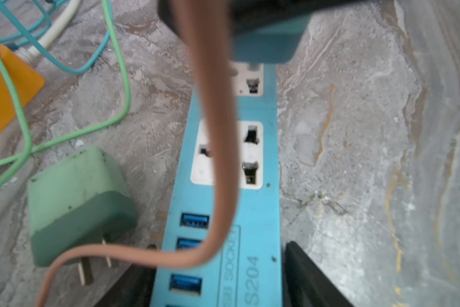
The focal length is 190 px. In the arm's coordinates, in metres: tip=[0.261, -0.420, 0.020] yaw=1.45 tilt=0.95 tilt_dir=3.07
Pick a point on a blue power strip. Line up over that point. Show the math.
Blue power strip: at (257, 219)
Where the gripper would land: (222, 250)
Error right in the picture: about 0.017 m
Error up in the picture: about 0.010 m
Picture right, in the arm's axes = (cos(yaw), sin(yaw)) = (cos(1.45), sin(1.45)) = (0.121, 0.993)
Picture up, in the arm's axes = (-sin(yaw), cos(yaw)) = (-0.993, 0.121)
Move = error right * picture right + error up * picture up = 0.017 * (0.121, 0.993) + 0.010 * (-0.993, 0.121) = (-0.008, 0.018) m
New position = tip + move = (0.261, -0.420) + (-0.008, 0.018) = (0.253, -0.402) m
Distance to move = sqrt((-0.008)^2 + 0.018^2) = 0.01970 m
Lined up before moving (within 0.02 m)? 0.01970 < 0.02, so yes
